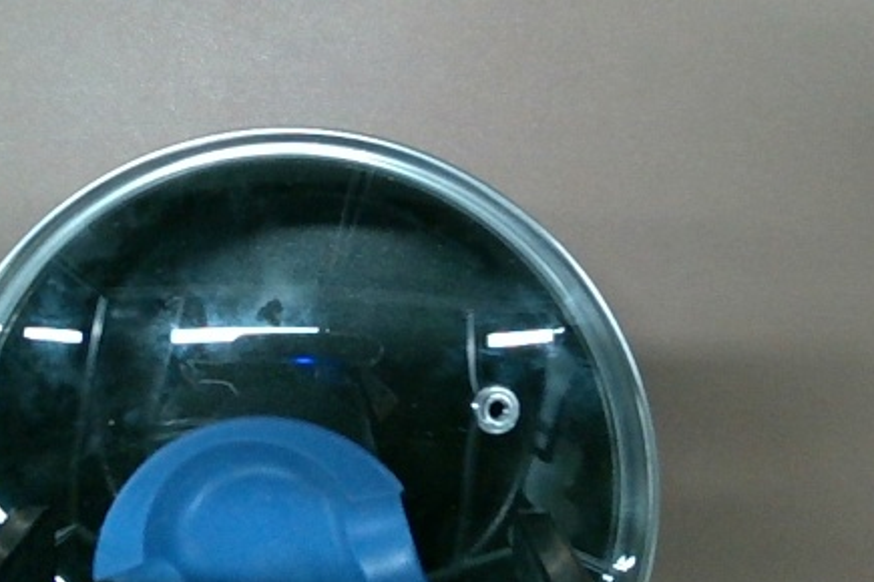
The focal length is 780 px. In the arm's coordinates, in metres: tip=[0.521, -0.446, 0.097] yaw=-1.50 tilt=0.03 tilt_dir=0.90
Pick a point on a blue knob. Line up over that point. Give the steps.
Blue knob: at (270, 546)
Going straight down, the gripper lands at: (286, 525)
Gap right in the picture ~ 0.000 m
Gap up in the picture ~ 0.011 m (measured parallel to the ground, though from here the point appears below the landing spot)
Picture right, in the arm's axes = (cos(yaw), sin(yaw)) = (cos(-1.50), sin(-1.50)) = (0.071, -0.997)
Picture up, in the arm's axes = (-sin(yaw), cos(yaw)) = (0.997, 0.071)
Move = gap right * picture right + gap up * picture up = 0.000 * (0.071, -0.997) + 0.011 * (0.997, 0.071) = (0.011, 0.001) m
Target = tip + move = (0.521, -0.446) + (0.011, 0.001) = (0.532, -0.445) m
Distance to move = sqrt(0.011**2 + 0.001**2) = 0.011 m
Lined up to begin with (within 0.02 m)? 0.011 < 0.02, so yes
